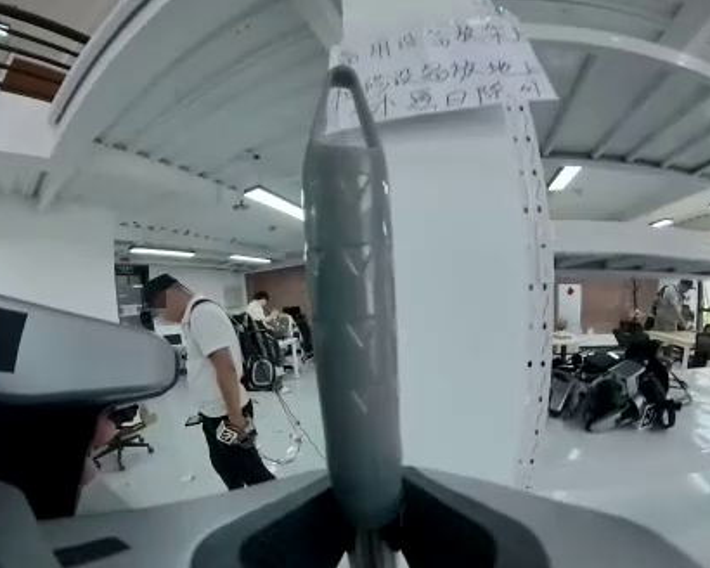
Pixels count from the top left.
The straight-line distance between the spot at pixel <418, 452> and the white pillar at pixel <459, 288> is 9.0 inches.
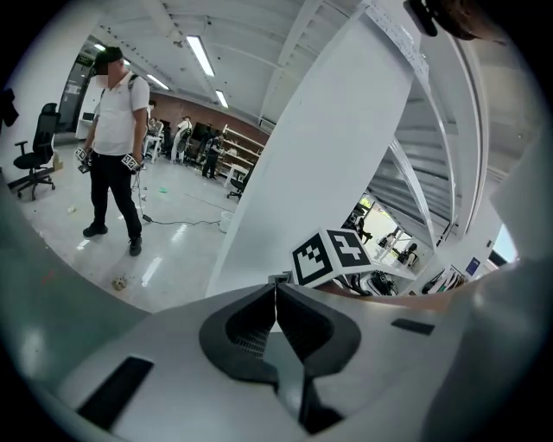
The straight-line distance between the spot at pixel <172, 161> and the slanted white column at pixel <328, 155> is 199.0 inches.
